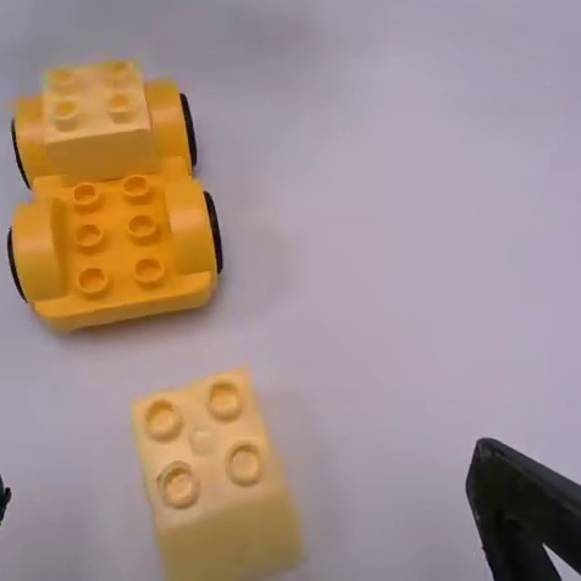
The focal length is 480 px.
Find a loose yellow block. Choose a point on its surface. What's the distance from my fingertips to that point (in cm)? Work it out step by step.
Where the fingertips would meet: at (235, 469), depth ≈ 9.5 cm
Loose yellow block: at (222, 513), depth ≈ 10.9 cm
Ahead = object depth - fingertip depth = 10.9 - 9.5 = 1.4 cm
Right of the fingertips ≈ -0.3 cm
Down from the fingertips ≈ 1.5 cm
Distance = sqrt(ahead^2 + right^2 + down^2) = sqrt(1.4^2 + (-0.3)^2 + 1.5^2) = 2.1 cm
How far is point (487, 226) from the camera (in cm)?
17.6
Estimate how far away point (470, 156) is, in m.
0.194
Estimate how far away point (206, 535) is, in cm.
10.8
